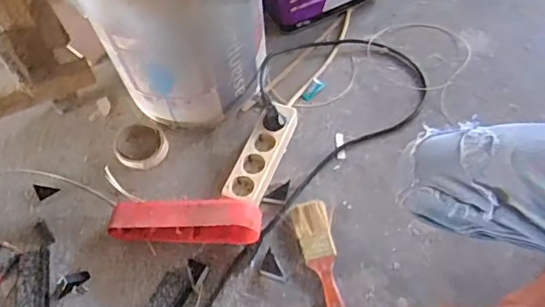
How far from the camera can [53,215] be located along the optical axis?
87.0 cm

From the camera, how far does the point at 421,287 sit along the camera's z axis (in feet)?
2.530

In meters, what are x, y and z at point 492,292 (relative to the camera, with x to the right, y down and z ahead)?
(0.308, 0.195, 0.758)

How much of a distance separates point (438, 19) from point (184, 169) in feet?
1.833

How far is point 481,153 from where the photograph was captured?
2.000ft

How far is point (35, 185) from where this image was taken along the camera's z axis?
2.907ft

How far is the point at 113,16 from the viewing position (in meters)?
0.722

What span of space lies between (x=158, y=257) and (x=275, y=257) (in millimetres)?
181

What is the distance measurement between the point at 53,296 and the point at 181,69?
0.392m

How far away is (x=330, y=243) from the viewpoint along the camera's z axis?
0.798m

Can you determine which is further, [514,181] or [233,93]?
[233,93]

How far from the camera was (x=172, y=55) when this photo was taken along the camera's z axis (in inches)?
31.03

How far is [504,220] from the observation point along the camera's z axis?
0.598 metres

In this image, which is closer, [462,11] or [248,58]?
[248,58]

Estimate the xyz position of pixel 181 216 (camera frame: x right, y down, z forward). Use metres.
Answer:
(-0.136, 0.094, 0.794)

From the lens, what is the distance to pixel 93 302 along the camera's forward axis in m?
0.791

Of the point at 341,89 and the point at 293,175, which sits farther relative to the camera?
the point at 341,89

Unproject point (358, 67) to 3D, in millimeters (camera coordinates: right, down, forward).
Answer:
(159, -160, 994)

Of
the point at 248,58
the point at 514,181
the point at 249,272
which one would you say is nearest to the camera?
the point at 514,181

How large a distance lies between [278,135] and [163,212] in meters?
0.223

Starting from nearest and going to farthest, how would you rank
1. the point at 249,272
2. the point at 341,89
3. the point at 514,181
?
the point at 514,181, the point at 249,272, the point at 341,89

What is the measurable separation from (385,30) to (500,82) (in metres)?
0.230

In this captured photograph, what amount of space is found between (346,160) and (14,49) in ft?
1.819
